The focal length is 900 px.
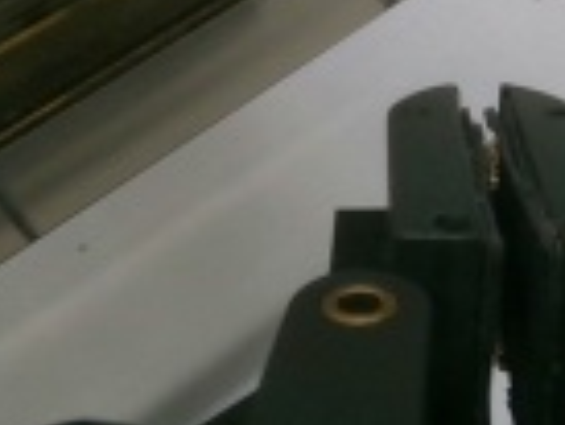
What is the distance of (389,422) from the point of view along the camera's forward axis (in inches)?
2.43

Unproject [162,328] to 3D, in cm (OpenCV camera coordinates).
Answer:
(-2.6, 2.5, 20.8)

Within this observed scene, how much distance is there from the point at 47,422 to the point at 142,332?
26 mm

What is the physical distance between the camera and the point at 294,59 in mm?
151

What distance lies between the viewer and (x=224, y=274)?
0.696 ft

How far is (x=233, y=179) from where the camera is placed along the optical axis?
0.223 metres

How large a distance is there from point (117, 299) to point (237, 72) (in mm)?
86

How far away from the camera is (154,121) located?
0.138 metres

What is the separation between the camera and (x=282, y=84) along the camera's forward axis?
234mm

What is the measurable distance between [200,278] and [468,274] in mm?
137

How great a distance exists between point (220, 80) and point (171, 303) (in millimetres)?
82

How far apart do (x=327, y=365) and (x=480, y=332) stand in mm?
20

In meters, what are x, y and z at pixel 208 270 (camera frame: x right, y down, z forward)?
(-0.016, 0.013, 0.213)

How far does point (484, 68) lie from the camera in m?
0.231

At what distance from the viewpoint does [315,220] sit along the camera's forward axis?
0.706 feet

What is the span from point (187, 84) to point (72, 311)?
9.2 cm

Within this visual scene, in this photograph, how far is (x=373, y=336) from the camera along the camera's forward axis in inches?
2.78

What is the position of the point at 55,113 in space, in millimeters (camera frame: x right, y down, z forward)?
(-30, -13, 122)
